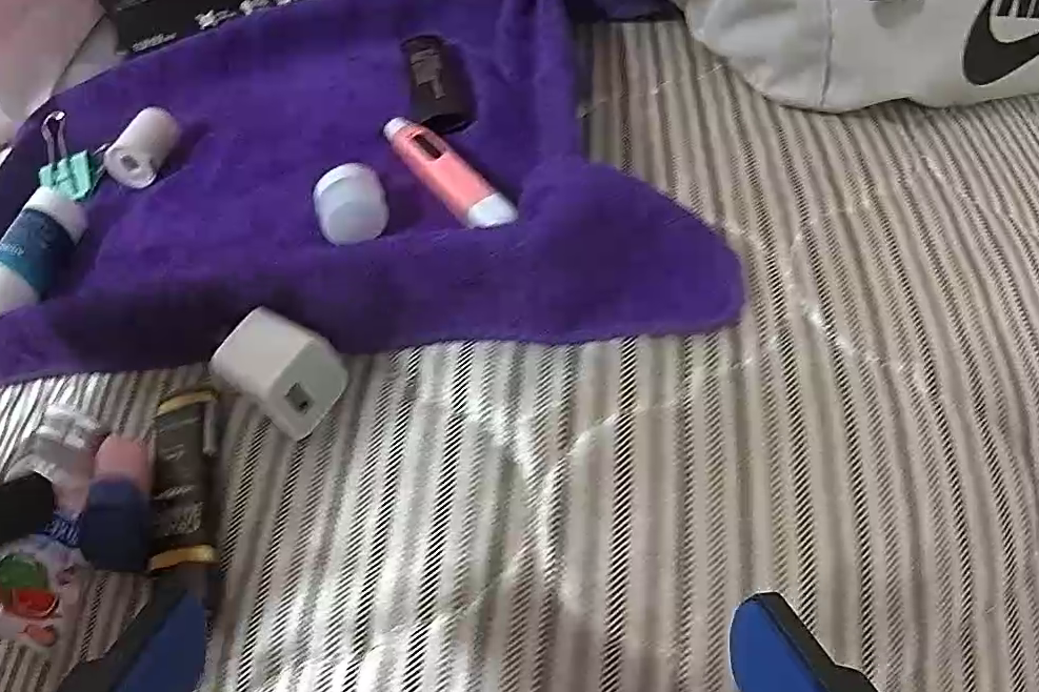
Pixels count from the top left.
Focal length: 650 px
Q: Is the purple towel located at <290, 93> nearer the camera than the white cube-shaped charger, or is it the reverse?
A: the white cube-shaped charger
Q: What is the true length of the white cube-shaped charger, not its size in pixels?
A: roughly 38 mm
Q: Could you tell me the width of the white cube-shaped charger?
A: roughly 25 mm
